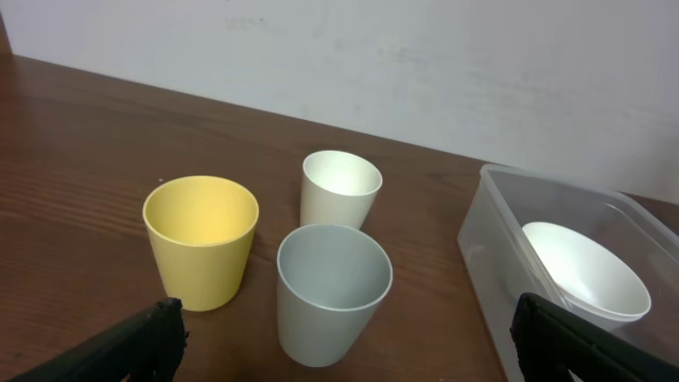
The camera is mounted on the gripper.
Reading the photo right to left like a line of Arabic text, do you come to the container seen at column 522, row 197 after or before the photo's centre?
Before.
If something struck the white bowl seen at column 602, row 287 on its left as seen in the photo, would the white bowl seen at column 602, row 287 move toward the edge or the middle of the frame?
The edge.
Would the container seen at column 522, row 197 be left of centre in a horizontally flipped copy of this image?
Yes.
